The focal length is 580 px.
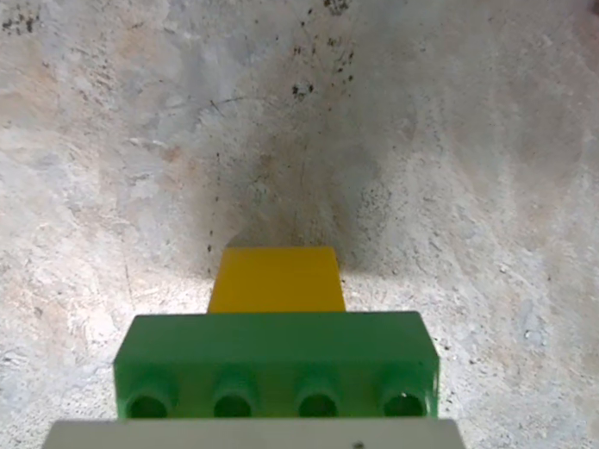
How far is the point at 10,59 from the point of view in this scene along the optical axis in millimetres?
146

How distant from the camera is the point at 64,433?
0.285 feet

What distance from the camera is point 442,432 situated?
3.53 inches

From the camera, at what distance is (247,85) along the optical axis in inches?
6.01

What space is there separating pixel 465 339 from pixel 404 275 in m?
0.027

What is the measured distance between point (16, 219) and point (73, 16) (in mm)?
56

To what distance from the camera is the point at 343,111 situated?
0.157m

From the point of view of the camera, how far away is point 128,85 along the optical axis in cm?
15.0

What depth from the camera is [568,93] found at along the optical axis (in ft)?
0.522

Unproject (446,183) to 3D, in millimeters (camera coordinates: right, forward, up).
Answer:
(40, 164, 11)

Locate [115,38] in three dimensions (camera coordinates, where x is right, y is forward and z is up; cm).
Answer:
(-4.8, 14.7, 4.6)

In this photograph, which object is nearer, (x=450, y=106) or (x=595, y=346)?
(x=450, y=106)

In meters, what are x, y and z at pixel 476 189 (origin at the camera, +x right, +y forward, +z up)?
(0.048, 0.165, 0.010)

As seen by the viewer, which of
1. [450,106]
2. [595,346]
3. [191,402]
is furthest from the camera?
[595,346]

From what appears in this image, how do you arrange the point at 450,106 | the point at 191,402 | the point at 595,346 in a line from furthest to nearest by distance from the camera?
1. the point at 595,346
2. the point at 450,106
3. the point at 191,402

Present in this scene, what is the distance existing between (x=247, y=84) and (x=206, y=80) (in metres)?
0.011

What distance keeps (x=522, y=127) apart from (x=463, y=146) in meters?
0.016

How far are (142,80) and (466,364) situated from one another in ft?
0.398

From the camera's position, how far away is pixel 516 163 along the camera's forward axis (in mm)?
164

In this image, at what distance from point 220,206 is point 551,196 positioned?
0.300 ft

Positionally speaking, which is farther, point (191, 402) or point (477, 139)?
point (477, 139)

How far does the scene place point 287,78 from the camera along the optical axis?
0.502 feet
